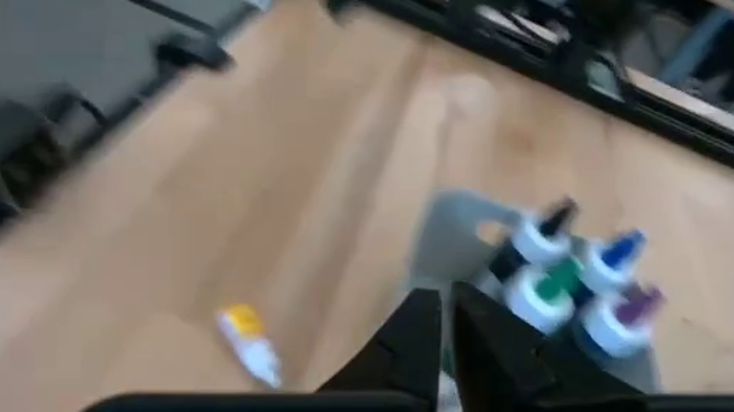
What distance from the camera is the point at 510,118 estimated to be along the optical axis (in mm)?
504

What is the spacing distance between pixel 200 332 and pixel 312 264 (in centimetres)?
8.1

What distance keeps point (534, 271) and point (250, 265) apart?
17.4 centimetres

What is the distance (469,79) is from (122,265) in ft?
1.35

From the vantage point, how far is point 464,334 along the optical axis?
89 millimetres

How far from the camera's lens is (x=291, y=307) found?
0.28 meters

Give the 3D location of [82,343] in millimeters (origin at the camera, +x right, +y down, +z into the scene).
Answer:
(-145, 70, 241)

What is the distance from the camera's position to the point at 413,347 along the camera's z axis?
0.07m

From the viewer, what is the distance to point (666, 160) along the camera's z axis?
1.776 ft

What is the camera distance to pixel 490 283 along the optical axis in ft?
0.83

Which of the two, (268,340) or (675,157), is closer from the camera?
(268,340)

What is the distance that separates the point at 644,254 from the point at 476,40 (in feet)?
1.07

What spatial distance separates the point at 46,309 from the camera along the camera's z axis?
0.25 metres

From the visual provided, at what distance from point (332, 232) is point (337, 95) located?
16.7cm

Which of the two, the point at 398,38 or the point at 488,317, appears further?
the point at 398,38

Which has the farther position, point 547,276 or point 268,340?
point 268,340

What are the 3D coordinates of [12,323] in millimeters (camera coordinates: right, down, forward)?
(-177, 59, 239)

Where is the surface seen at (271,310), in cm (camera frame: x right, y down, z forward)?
(-5.7, 6.3, 28.0)

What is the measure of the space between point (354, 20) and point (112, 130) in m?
0.31

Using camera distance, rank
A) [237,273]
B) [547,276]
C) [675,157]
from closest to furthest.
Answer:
[547,276] → [237,273] → [675,157]

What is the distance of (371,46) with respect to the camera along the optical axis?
52.2 cm

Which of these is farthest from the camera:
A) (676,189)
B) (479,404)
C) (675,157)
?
(675,157)

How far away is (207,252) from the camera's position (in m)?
0.29
